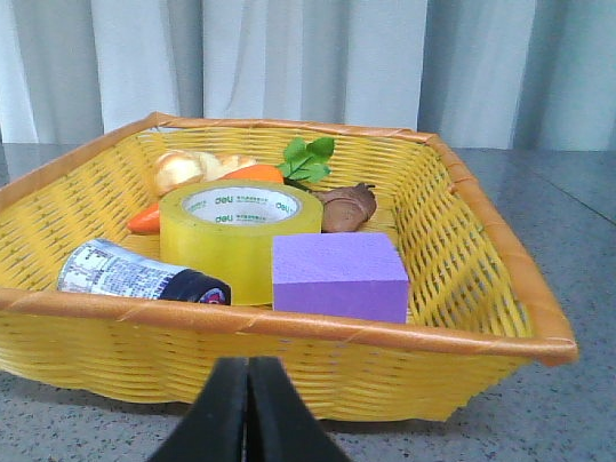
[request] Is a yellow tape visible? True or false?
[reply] True
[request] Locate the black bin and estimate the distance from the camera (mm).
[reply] The camera can't see the black bin from here.
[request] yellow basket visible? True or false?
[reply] True
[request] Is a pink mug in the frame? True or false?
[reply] False
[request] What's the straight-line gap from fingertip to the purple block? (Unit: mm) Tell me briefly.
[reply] 149 mm in a straight line.
